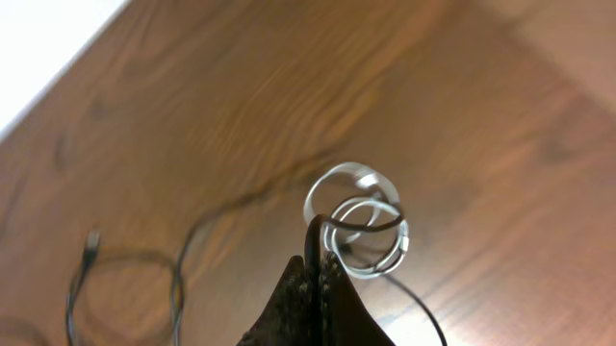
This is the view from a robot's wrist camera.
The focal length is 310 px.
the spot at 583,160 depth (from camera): 0.386 m
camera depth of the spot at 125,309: 0.424 m
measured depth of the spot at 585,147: 0.386 m
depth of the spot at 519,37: 0.396 m
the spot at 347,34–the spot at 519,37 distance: 0.219 m
